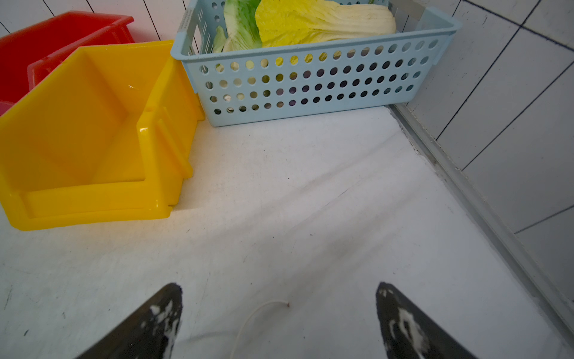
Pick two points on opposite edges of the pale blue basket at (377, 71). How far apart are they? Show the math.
Physical span ≈ 27.4 cm
Opposite edges: (182, 63), (436, 63)
Span in the image = 436 - 182 = 254 px
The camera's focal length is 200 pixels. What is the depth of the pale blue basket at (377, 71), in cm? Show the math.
Distance from the camera = focal length · physical span / span in the image = 200 · 27.4 / 254 = 21.6 cm
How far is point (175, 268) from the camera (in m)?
0.160
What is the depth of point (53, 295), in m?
0.153
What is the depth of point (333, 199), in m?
0.190
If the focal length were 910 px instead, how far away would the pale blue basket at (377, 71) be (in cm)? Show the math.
Distance from the camera = focal length · physical span / span in the image = 910 · 27.4 / 254 = 98.2 cm
